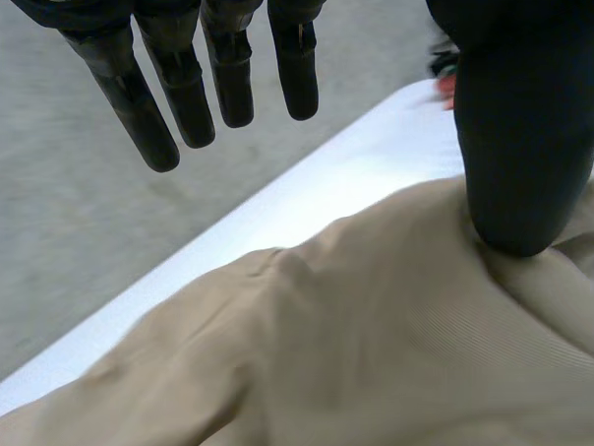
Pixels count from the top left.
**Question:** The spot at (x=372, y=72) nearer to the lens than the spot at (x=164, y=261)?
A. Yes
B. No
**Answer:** B

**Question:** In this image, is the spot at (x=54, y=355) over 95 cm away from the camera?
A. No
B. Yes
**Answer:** A

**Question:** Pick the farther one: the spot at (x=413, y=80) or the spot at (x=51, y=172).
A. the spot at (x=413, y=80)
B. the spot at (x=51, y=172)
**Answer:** A

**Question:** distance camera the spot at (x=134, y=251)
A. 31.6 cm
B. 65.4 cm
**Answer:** B

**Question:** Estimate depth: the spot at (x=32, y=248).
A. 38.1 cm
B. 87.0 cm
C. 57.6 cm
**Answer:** C

